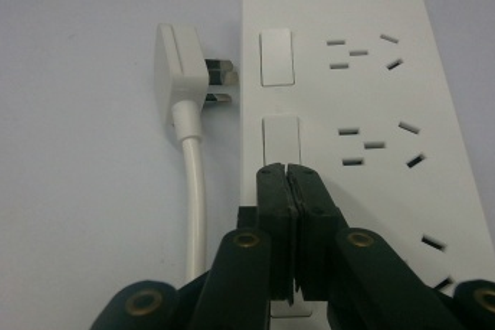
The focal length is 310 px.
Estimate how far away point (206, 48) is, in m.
0.171
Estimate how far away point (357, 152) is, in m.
0.118
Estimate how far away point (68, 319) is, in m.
0.128
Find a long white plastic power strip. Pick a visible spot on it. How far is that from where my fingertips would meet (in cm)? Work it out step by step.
Where the fingertips would meet: pixel (281, 190), depth ≈ 11.2 cm
Long white plastic power strip: pixel (347, 111), depth ≈ 12.4 cm
Forward = object depth - fingertip depth = 12.4 - 11.2 = 1.2 cm
Right of the fingertips ≈ 2.7 cm
Down from the fingertips ≈ -3.1 cm
Total distance = √(forward² + right² + down²) = √(1.2² + 2.7² + (-3.1)²) = 4.3 cm
